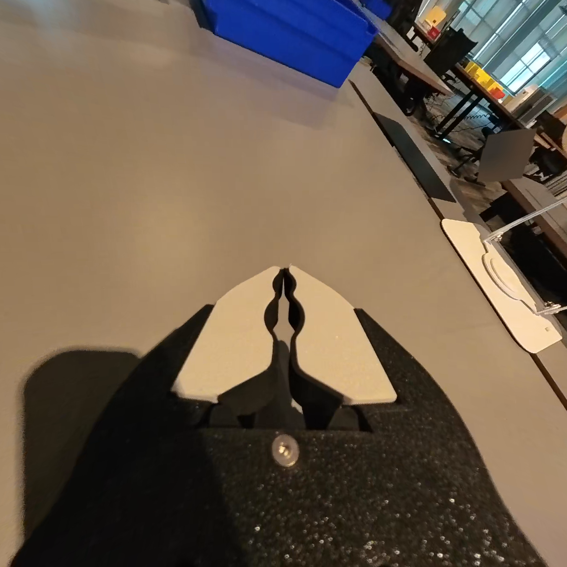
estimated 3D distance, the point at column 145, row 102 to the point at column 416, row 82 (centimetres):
273.7
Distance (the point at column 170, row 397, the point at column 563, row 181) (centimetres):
705.4
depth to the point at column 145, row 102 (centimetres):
23.2
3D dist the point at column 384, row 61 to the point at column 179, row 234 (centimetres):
276.0
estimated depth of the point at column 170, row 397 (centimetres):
6.2
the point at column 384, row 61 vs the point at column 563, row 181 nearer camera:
point at column 384, row 61
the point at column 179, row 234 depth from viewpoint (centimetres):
18.0
